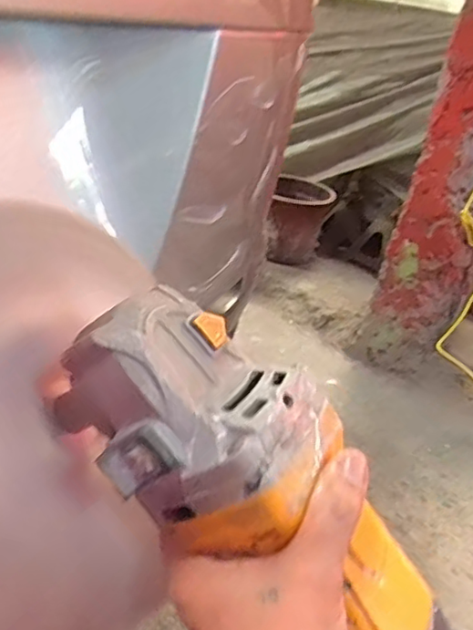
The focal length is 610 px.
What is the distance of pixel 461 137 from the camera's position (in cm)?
128.5

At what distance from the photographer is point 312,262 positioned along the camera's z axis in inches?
76.64

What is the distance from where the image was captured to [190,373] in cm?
28.3

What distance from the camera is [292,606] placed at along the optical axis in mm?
248

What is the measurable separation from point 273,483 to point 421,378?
131.1 cm

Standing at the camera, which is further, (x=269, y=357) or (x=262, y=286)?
(x=262, y=286)

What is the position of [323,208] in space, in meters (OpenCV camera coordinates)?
(0.276, -0.331, 1.994)

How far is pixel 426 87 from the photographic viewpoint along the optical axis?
1.690 metres

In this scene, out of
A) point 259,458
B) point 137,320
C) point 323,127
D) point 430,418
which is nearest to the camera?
point 259,458

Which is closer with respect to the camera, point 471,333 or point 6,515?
point 6,515

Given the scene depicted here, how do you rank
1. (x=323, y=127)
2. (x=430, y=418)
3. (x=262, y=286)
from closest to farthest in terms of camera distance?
1. (x=430, y=418)
2. (x=262, y=286)
3. (x=323, y=127)

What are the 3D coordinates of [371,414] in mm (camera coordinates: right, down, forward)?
(293, 218, 1325)

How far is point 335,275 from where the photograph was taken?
6.375ft

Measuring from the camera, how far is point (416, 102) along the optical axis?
1.754m

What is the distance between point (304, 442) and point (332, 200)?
5.717 feet

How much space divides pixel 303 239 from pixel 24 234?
5.301 ft

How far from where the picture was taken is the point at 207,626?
0.269 meters

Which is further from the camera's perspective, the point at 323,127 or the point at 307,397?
the point at 323,127

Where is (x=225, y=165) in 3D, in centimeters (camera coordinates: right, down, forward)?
(-0.8, -11.0, 47.2)

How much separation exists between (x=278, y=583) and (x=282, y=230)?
1666 millimetres

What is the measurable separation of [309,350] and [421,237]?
1.319ft

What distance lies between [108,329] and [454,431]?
1.224 m

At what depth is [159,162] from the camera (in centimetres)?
42.6
